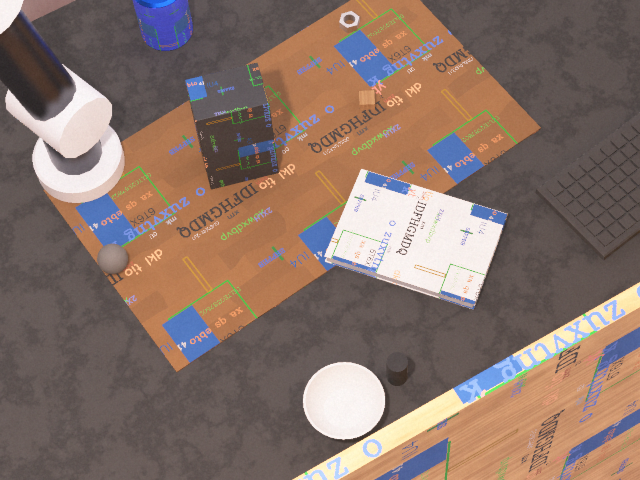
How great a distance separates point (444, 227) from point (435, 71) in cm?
25.4

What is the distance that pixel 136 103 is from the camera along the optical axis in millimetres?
2020

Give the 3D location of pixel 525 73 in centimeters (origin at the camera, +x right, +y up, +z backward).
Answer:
(28.5, 23.1, -201.4)

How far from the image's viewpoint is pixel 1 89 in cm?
204.0

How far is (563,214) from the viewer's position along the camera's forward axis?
1.896 meters

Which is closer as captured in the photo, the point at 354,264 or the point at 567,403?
the point at 567,403

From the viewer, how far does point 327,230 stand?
1.912 m

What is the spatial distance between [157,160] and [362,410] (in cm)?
45.6

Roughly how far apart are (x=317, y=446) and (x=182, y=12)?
25.04 inches

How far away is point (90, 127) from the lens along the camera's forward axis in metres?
1.833

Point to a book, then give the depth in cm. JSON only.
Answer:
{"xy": [416, 238], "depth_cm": 188.3}

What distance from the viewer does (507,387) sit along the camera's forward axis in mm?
1278

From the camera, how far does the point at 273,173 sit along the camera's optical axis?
6.404 feet

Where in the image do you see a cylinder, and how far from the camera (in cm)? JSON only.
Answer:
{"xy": [397, 369], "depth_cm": 177.0}

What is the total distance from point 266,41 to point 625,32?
505 mm

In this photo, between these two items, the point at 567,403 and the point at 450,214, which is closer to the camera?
the point at 567,403

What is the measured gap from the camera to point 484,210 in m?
1.898

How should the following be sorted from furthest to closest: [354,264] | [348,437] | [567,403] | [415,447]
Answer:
1. [354,264]
2. [348,437]
3. [567,403]
4. [415,447]

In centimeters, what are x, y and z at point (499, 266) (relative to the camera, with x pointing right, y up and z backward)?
(23.2, -3.4, -188.0)
